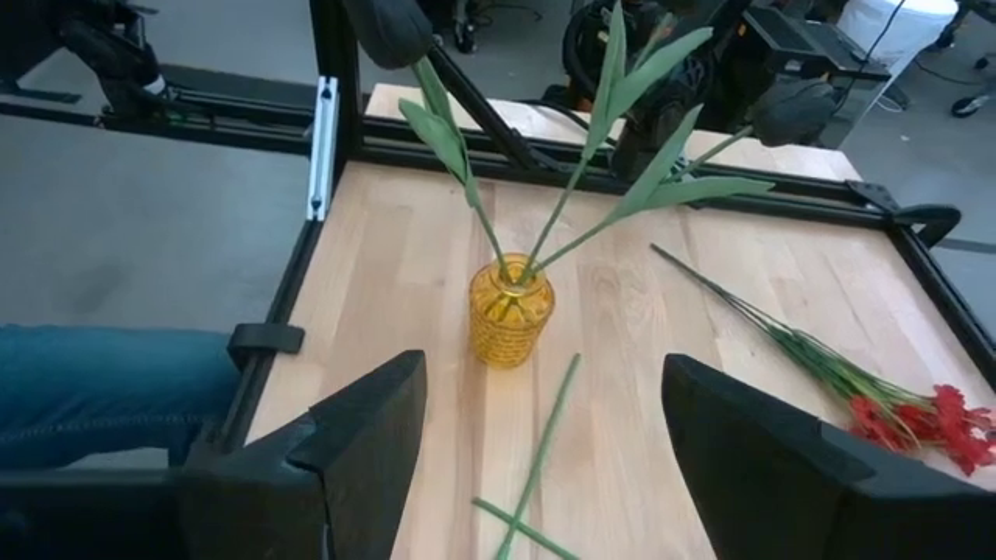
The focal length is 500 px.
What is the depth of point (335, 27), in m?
0.49
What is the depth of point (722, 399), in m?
0.08
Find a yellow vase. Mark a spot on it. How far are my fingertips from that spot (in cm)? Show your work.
Where the fingertips would meet: pixel (550, 367), depth ≈ 10.9 cm
Yellow vase: pixel (511, 316), depth ≈ 40.4 cm
Forward = object depth - fingertip depth = 40.4 - 10.9 = 29.5 cm
Right of the fingertips ≈ -0.3 cm
Down from the fingertips ≈ 0.9 cm
Distance = √(forward² + right² + down²) = √(29.5² + (-0.3)² + 0.9²) = 29.5 cm
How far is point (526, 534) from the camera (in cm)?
37.0
